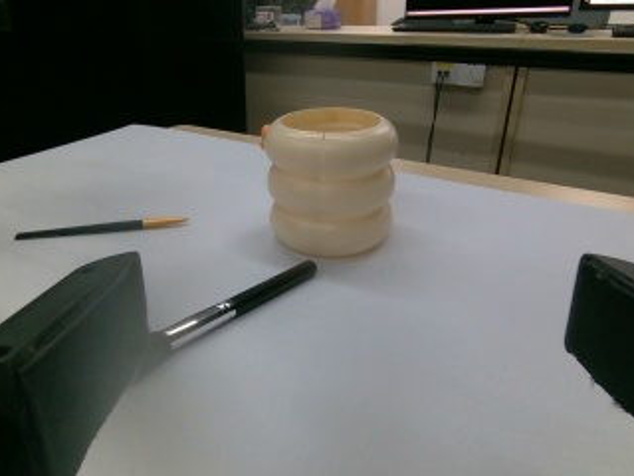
1. how wide would u say the cream ribbed holder is
(A) 1.8 in (B) 3.8 in (C) 7.7 in (D) 15.8 in
(B) 3.8 in
2. How much distance separates the camera from the cream ribbed holder?
(A) 11.5 in (B) 41.9 in (C) 80.0 in (D) 22.0 in
(A) 11.5 in
